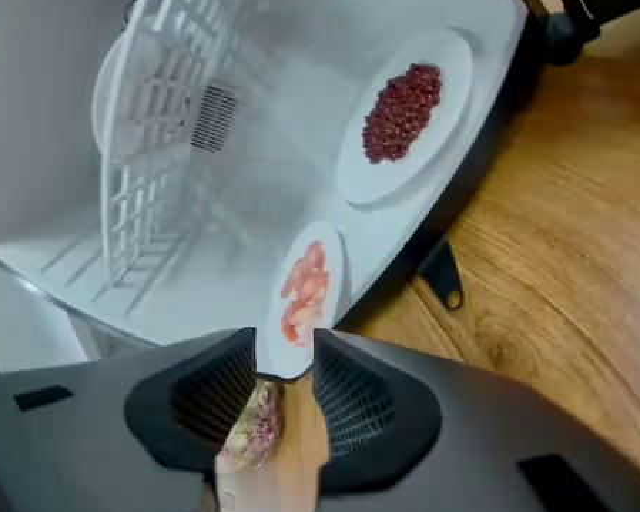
depth of the spot at (394, 119)
In centimetres, please.
Answer:
14.1cm.
depth of the spot at (247, 371)
In centimetres, please.
Answer:
10.5cm.
depth of the spot at (321, 422)
In centimetres, please.
Answer:
22.5cm.
depth of the spot at (270, 333)
In centimetres, please.
Answer:
25.9cm.
depth of the spot at (126, 91)
In centimetres, please.
Answer:
8.6cm.
depth of the spot at (255, 264)
In centimetres, please.
Answer:
34.0cm.
Checking: how far is the spot at (322, 342) from my camera right now (centimetres)?
Answer:
10.5cm.
